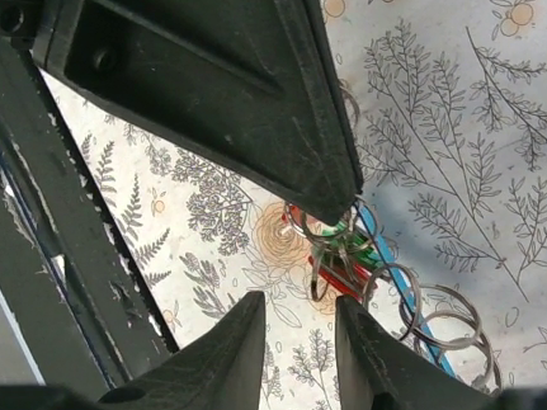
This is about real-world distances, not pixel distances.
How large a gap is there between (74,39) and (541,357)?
244 millimetres

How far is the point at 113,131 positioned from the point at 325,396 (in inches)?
8.67

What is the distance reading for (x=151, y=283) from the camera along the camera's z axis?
0.336 metres

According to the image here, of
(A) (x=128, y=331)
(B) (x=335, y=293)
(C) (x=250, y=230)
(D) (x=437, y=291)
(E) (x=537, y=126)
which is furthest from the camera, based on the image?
(A) (x=128, y=331)

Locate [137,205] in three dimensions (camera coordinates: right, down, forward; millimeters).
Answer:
(-90, 0, 337)

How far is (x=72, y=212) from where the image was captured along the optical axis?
1.186 feet

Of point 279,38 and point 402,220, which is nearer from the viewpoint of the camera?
point 279,38

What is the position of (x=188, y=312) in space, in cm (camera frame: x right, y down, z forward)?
(-5.6, 7.1, 32.5)

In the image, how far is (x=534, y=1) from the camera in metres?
0.232

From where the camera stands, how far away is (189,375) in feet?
0.274

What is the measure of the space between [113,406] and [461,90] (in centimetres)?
23.4

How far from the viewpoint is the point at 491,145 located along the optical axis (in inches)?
9.57

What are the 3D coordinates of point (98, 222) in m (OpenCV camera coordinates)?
(-0.122, 0.013, 0.353)

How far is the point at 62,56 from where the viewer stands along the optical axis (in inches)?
4.82

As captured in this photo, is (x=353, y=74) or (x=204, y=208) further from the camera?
(x=204, y=208)

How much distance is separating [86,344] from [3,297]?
8.8cm

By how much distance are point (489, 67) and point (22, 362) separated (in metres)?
0.388

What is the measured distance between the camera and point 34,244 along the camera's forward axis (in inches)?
14.73

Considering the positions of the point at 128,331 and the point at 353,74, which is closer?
the point at 353,74

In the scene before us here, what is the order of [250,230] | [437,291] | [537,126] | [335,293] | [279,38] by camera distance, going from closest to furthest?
[279,38] → [537,126] → [437,291] → [335,293] → [250,230]

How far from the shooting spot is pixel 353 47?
0.887 feet

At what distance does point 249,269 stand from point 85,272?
13.2 centimetres

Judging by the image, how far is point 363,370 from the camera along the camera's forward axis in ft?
0.284
